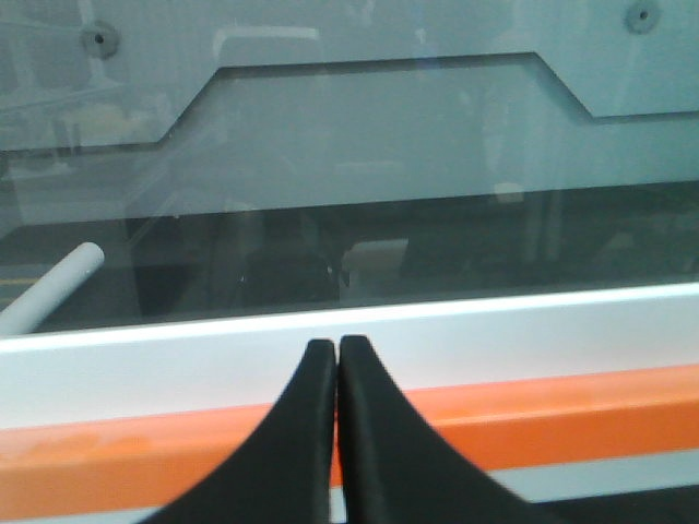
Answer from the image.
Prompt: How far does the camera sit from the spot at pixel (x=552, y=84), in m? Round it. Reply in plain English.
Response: The spot at pixel (x=552, y=84) has a depth from the camera of 0.92 meters.

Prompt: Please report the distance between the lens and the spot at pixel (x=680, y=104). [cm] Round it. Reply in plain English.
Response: In camera coordinates, the spot at pixel (x=680, y=104) has a depth of 94 centimeters.

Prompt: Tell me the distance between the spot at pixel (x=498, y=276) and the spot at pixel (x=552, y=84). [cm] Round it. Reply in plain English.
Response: The straight-line distance between the spot at pixel (x=498, y=276) and the spot at pixel (x=552, y=84) is 45 centimeters.

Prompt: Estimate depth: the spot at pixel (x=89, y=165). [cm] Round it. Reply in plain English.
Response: Relative to the camera, the spot at pixel (x=89, y=165) sits at a depth of 92 centimeters.

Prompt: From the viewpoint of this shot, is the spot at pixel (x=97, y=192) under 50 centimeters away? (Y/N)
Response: N

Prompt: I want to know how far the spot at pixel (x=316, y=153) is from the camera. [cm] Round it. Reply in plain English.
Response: The depth of the spot at pixel (x=316, y=153) is 100 centimeters.

